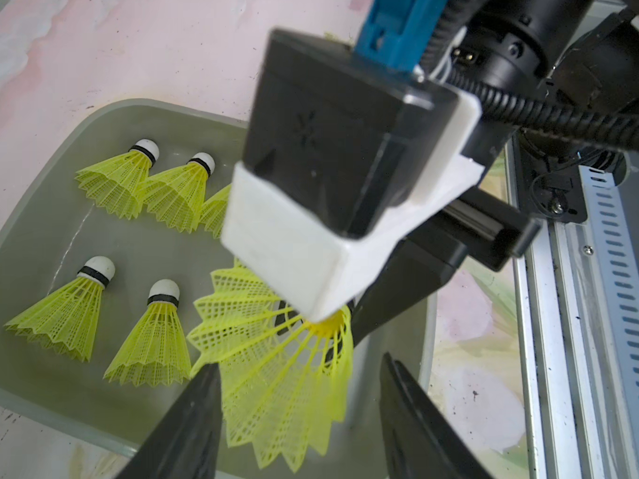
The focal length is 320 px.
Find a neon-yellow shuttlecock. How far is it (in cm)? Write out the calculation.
Location: (143, 359)
Endpoints: (134, 327), (189, 357)
Apparent span = √((189 - 134)² + (357 - 327)²) = 63 px
True span ≈ 4.9 cm
Distance from the camera = focal length × true span / apparent span = 320 × 4.9 / 63 = 24.9 cm
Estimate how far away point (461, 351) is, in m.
0.302
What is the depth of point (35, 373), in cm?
24.9
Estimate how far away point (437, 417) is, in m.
0.072
